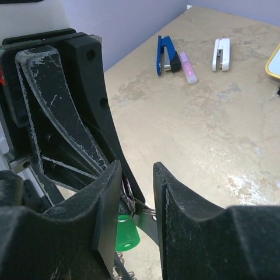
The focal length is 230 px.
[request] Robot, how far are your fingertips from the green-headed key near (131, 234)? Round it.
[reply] Approximately 2in.
